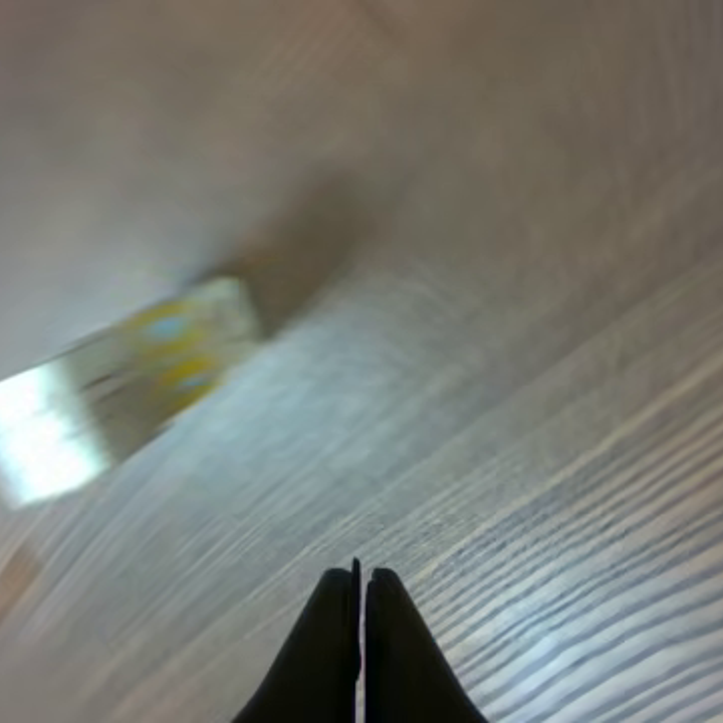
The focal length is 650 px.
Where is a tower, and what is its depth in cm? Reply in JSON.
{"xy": [117, 392], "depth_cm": 16.6}
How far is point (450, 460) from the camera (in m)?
0.224
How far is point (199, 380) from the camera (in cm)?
19.6
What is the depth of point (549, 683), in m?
0.240
